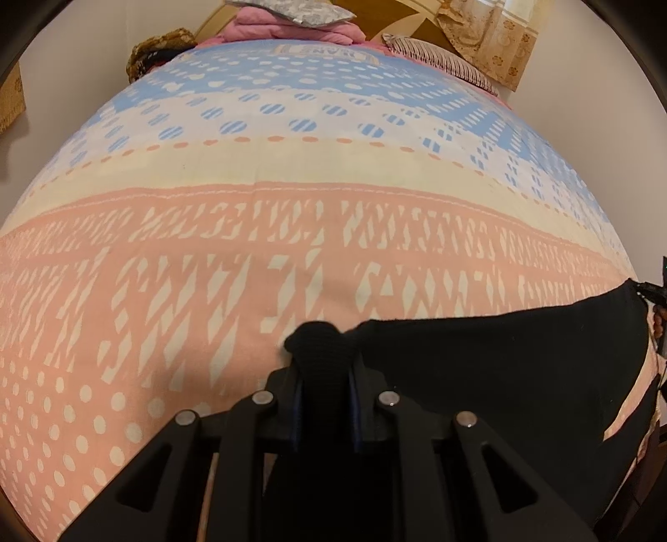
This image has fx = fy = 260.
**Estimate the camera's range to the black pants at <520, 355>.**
0.128 metres

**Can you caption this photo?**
A gripper holds a piece of black fabric over a bed with patterned peach, cream and blue bedding.

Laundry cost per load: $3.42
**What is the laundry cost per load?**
The laundry cost is $3.42 per load.

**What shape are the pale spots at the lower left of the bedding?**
Round dots

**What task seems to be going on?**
A black garment or cloth is being handled on a bed, perhaps to fold or spread it.

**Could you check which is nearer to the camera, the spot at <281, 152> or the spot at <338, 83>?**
The spot at <281, 152>

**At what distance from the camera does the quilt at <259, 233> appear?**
0.135 metres

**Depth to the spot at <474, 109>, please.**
0.398 metres

